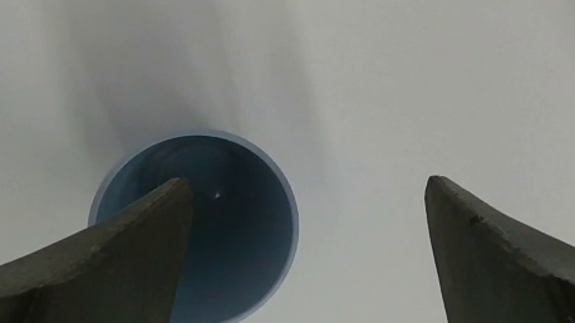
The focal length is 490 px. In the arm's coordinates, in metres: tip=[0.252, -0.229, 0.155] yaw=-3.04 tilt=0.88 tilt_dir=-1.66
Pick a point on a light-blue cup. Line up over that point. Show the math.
Light-blue cup: at (242, 239)
Spot straight below the gripper: (284, 174)
Error right in the picture ~ -0.011 m
Error up in the picture ~ -0.041 m
Picture right, in the arm's axes = (cos(yaw), sin(yaw)) = (cos(-3.04), sin(-3.04)) = (-0.995, -0.101)
Picture up, in the arm's axes = (-sin(yaw), cos(yaw)) = (0.101, -0.995)
Move = error right * picture right + error up * picture up = -0.011 * (-0.995, -0.101) + (-0.041) * (0.101, -0.995) = (0.007, 0.042) m
New position = tip + move = (0.252, -0.229) + (0.007, 0.042) = (0.259, -0.187) m
Distance to move = sqrt(0.007**2 + 0.042**2) = 0.043 m
Already lined up (within 0.02 m)? 0.043 >= 0.02, so no
